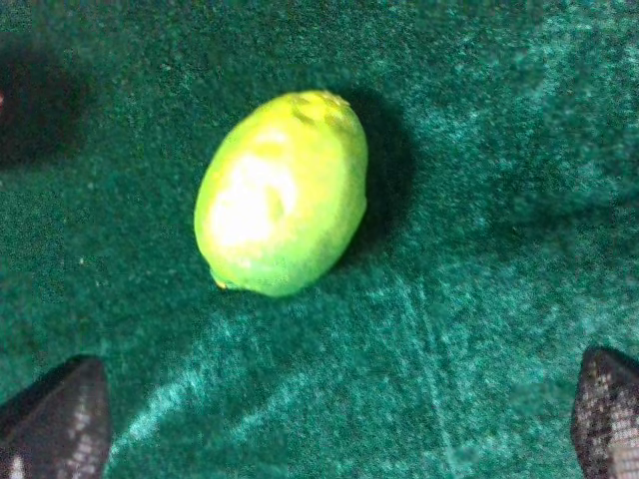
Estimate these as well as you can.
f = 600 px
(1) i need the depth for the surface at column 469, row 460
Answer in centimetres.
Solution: about 30.4 cm
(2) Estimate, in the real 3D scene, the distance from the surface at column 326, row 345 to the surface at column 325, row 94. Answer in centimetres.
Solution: about 12.4 cm
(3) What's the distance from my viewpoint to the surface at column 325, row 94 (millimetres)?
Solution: about 241 mm
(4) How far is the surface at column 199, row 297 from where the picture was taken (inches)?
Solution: about 11.7 in
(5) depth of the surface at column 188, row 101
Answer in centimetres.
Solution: about 27.6 cm
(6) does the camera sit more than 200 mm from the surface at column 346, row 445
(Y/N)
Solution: Y
